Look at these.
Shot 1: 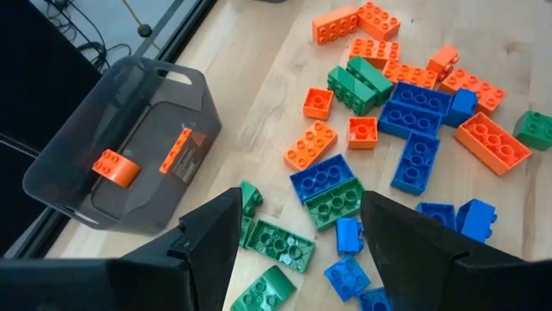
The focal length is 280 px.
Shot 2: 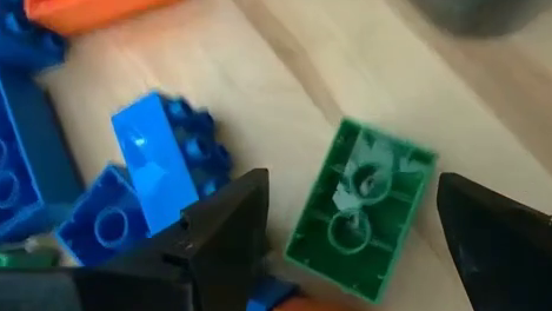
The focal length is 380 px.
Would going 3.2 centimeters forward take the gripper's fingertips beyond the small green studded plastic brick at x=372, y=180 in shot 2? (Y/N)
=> Y
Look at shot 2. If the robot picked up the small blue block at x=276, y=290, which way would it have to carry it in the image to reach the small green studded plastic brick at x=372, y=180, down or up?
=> Up
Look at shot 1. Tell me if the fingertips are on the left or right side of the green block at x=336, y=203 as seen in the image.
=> Left
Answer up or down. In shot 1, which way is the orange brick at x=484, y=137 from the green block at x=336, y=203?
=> Up
